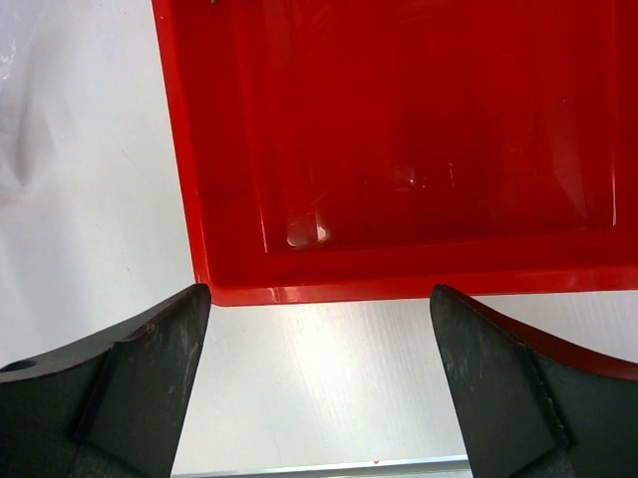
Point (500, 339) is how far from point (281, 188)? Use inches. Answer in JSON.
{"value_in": 9.5}
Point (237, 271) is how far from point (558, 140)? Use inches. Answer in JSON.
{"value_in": 9.2}
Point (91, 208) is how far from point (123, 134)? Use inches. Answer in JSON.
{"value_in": 3.1}
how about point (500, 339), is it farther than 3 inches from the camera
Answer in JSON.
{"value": true}
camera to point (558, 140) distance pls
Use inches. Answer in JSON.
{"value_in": 10.1}
